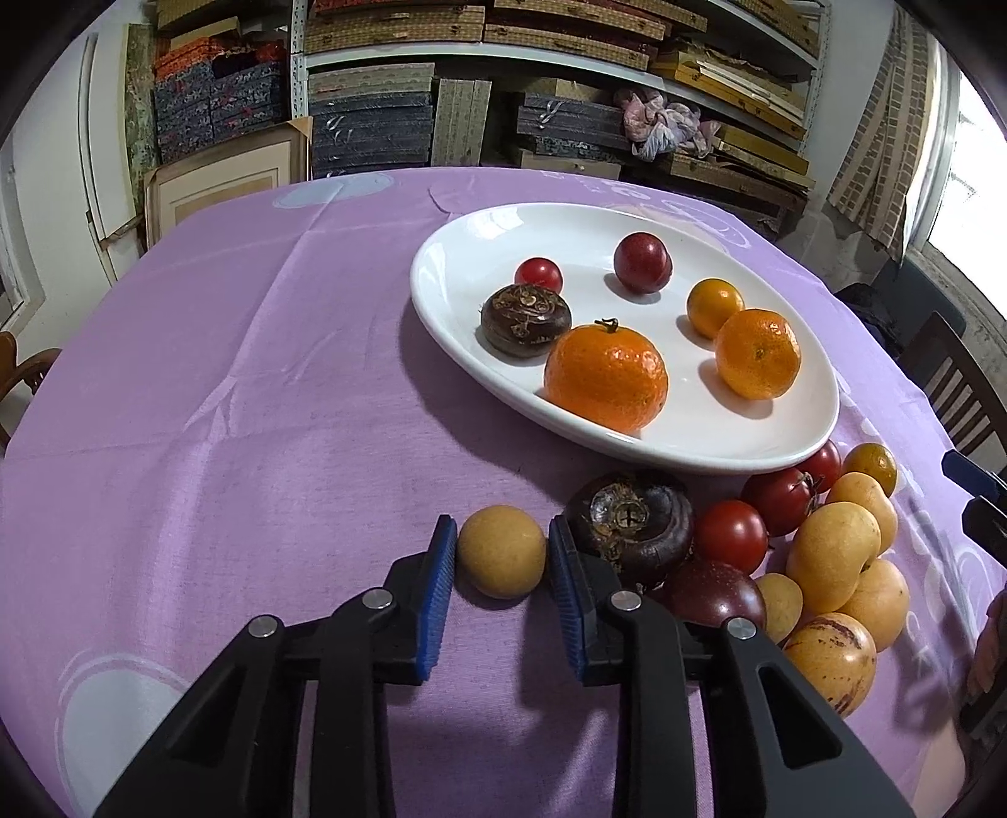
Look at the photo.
Would a 0.013 metres gap between the fingers be too small for the small tan round fruit located at (x=501, y=546)?
1. Yes
2. No

1. Yes

relative to the camera, is the small tan round fruit located at (x=501, y=546) farther or closer than the oval white ceramic plate located at (x=708, y=430)?
1. farther
2. closer

2. closer

To bring the small tan round fruit located at (x=501, y=546) to the oval white ceramic plate located at (x=708, y=430), is the motion to the right or to the left in the image?
1. left
2. right

2. right

